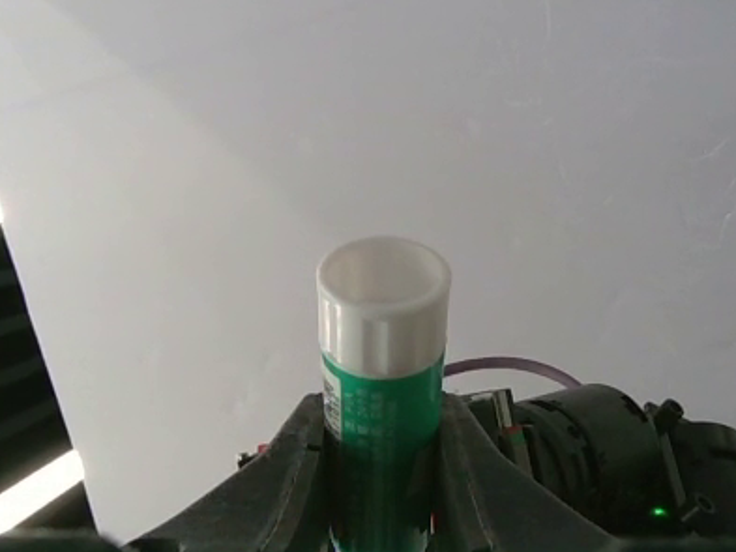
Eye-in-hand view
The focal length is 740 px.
For this image, determine the depth of point 469,380. Give it in metres.

approximately 0.731 meters

From this vantage point, how far off is point 141,491? Give it in metres.

approximately 0.856 meters

How far from the camera would you say point 4,53 is? Give it in metres.

approximately 0.795 meters

Who's closer to the camera, point 697,154 or point 85,219?

point 697,154

Could you work out the distance between point 85,219 and point 641,272? Give it in metres.

approximately 0.576 meters

If you measured straight from point 697,154 to point 141,491 with a ruler, what would you get? Give it in metres.

approximately 0.695 meters

How far away from the viewer does point 231,315 sit? Give it in metres.

approximately 0.784 meters

Along the viewing direction, how far away is point 641,272? Give it in metres.

approximately 0.669 meters

